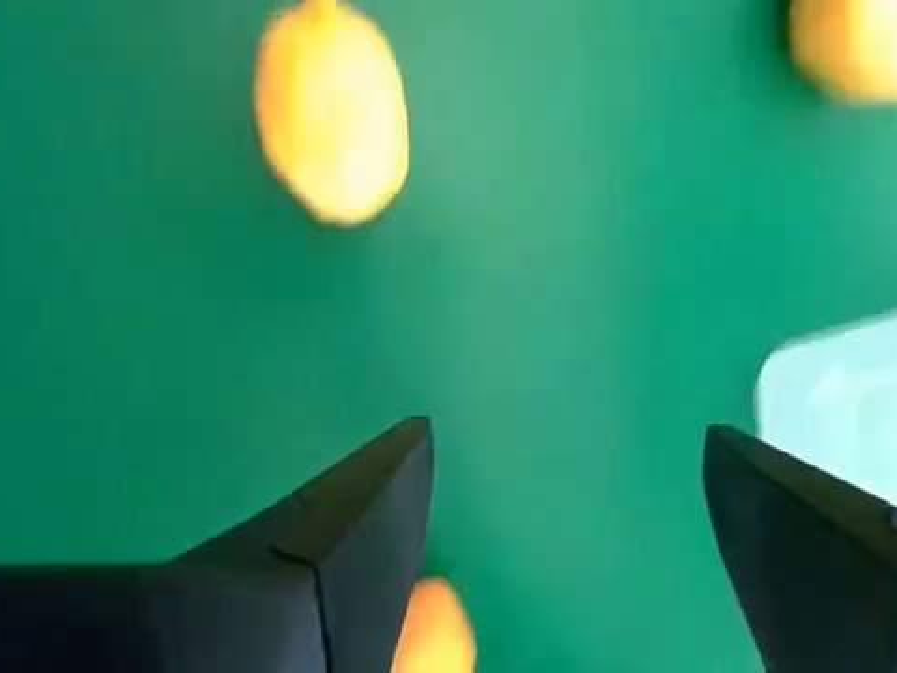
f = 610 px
Query: Swiping the yellow lemon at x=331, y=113 toward the gripper: left or right, from the camera's view?
Result: Right
Query: If the image is read out row by row starting from the top, is the yellow lemon reached after the orange fruit at x=434, y=645?
Result: No
Query: Reading the image line by line, starting at the top like a page of text, which of the yellow lemon or the orange fruit at x=434, y=645 comes later?
Result: The orange fruit
